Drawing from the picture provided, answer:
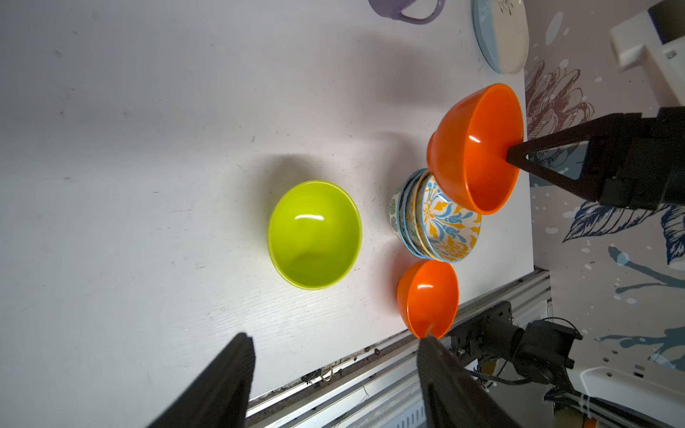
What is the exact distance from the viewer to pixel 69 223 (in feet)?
0.686

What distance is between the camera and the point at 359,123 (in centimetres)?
35.7

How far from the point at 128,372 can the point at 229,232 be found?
5.89 inches

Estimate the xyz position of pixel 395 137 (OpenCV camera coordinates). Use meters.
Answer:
(0.094, -0.109, 0.392)

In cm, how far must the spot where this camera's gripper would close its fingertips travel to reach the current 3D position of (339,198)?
19.6

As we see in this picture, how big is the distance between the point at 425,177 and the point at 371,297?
18.4 cm

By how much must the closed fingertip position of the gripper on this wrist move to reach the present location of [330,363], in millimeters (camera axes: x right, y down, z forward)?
(-11, 148, 235)

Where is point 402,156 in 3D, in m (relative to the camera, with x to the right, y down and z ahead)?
(0.106, -0.083, 0.398)

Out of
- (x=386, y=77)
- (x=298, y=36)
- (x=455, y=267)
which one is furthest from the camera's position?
(x=455, y=267)

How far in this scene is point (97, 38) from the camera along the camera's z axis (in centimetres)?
21.9

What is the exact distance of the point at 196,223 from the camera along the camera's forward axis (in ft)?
0.837

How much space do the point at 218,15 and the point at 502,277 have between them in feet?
2.212

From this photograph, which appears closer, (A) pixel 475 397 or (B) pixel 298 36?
(A) pixel 475 397

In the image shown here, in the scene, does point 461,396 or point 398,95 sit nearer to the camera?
point 461,396

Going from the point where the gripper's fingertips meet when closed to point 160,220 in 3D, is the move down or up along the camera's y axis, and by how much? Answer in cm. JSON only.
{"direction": "up", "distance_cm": 4.0}

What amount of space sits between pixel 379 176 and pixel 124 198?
30.7 centimetres

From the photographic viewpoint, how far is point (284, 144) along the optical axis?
30.2cm

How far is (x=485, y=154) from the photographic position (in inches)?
10.27

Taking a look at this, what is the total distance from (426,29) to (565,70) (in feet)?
1.371

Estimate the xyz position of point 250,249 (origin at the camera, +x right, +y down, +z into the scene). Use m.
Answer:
(-0.103, 0.044, 0.281)

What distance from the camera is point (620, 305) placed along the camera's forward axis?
551 millimetres

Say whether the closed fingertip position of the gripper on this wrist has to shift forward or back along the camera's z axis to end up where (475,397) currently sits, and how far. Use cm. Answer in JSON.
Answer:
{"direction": "back", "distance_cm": 3.1}

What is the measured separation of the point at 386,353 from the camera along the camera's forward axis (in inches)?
15.08

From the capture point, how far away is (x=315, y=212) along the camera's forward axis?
0.300 metres

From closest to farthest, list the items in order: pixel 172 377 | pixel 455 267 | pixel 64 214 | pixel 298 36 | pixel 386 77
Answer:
pixel 64 214
pixel 172 377
pixel 298 36
pixel 386 77
pixel 455 267

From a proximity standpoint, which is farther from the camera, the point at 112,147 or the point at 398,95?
the point at 398,95

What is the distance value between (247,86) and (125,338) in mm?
272
